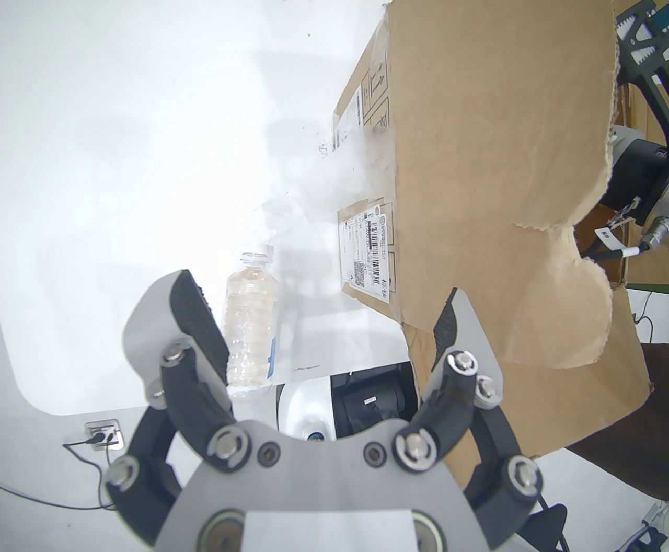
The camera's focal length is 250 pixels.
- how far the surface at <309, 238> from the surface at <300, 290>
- Just about 8.1 centimetres.
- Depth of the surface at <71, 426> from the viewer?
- 85.3 centimetres or so.
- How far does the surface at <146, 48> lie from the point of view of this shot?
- Roughly 31.5 centimetres from the viewpoint.
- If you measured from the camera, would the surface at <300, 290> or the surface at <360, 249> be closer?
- The surface at <360, 249> is closer to the camera.
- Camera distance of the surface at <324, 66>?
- Roughly 37.0 centimetres from the viewpoint.
